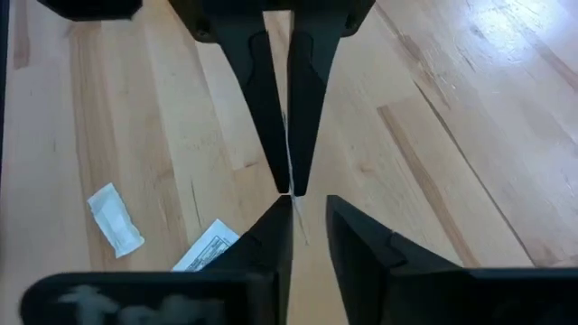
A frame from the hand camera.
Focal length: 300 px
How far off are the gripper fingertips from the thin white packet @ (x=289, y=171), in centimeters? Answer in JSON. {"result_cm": 2}
